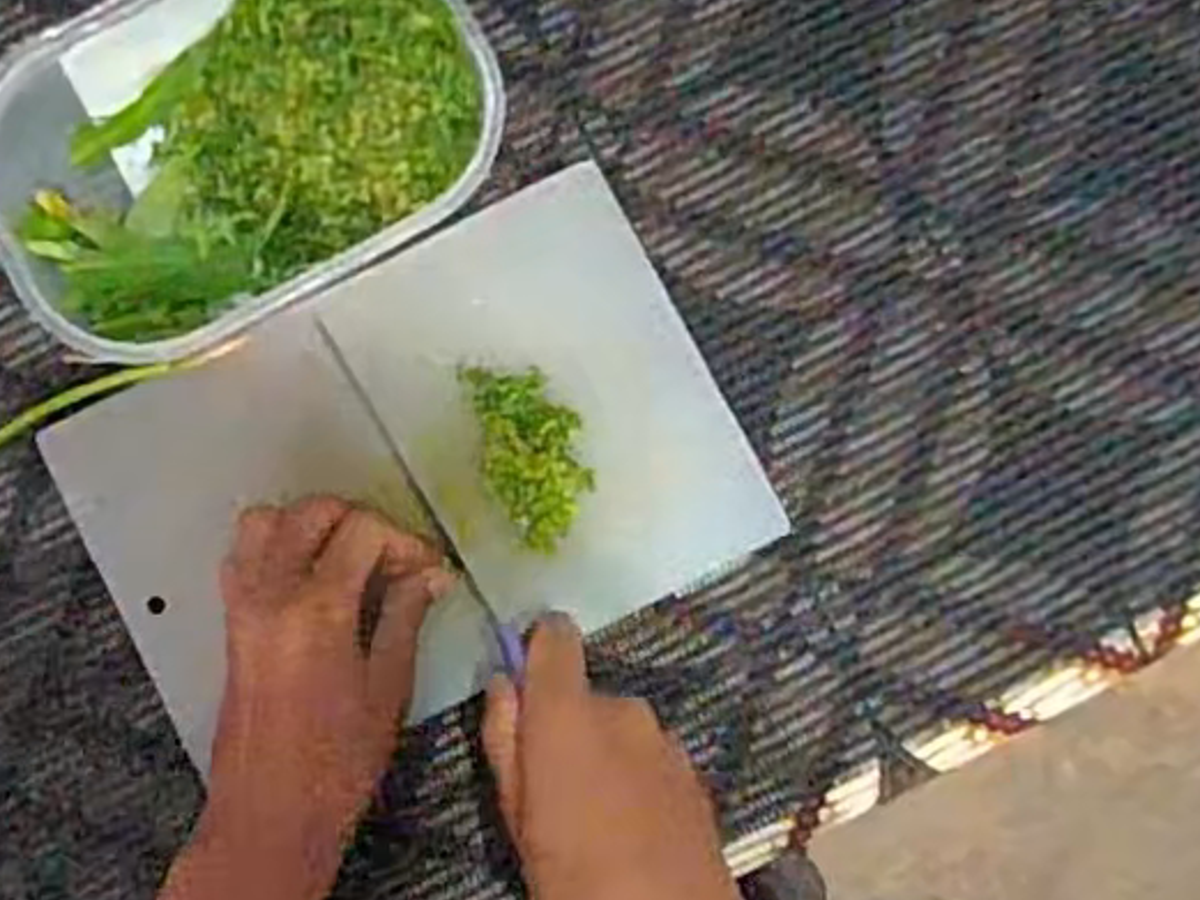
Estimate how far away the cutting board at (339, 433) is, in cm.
51.7
